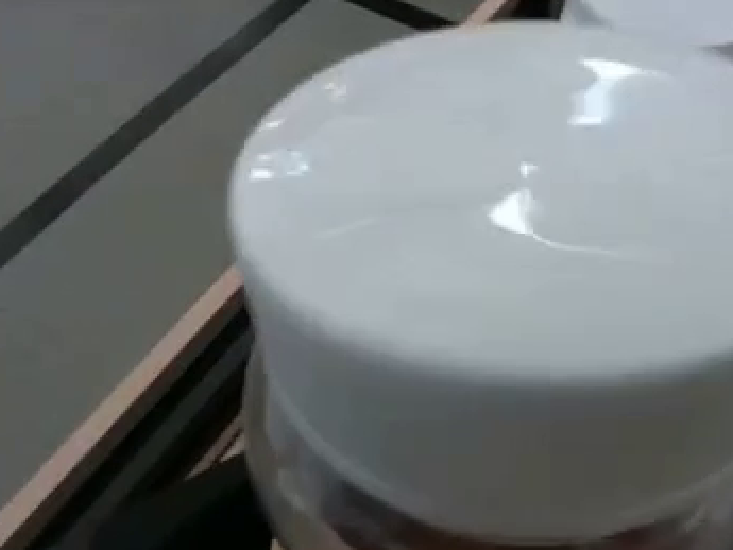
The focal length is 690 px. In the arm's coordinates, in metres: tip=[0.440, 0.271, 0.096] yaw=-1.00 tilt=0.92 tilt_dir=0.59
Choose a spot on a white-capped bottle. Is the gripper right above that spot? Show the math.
White-capped bottle: pixel (534, 340)
Spot straight below the gripper: (516, 487)
Offset right in the image ≈ -0.002 m
Offset up in the image ≈ -0.012 m (measured in the arm's xy plane; from this camera angle, the point appears above the landing spot)
Image right, in the arm's axes = (cos(yaw), sin(yaw)) = (cos(-1.00), sin(-1.00)) = (0.540, -0.841)
Image up, in the arm's axes = (-sin(yaw), cos(yaw)) = (0.841, 0.540)
Move = offset right · image right + offset up · image up = -0.002 · (0.540, -0.841) + (-0.012) · (0.841, 0.540) = (-0.011, -0.005) m
New position = tip + move = (0.440, 0.271) + (-0.011, -0.005) = (0.429, 0.266) m
Distance to move = √((-0.011)² + (-0.005)²) = 0.012 m
Lined up (within 0.02 m)? 0.012 < 0.02, so yes
